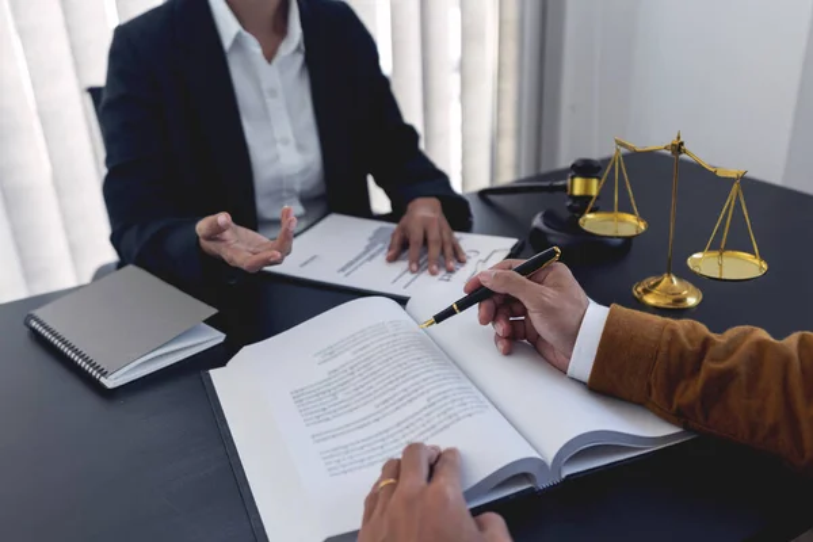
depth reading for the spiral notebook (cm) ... 100.3
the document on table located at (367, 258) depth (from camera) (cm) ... 116.3
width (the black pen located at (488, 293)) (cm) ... 1.0
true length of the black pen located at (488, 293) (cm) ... 13.9
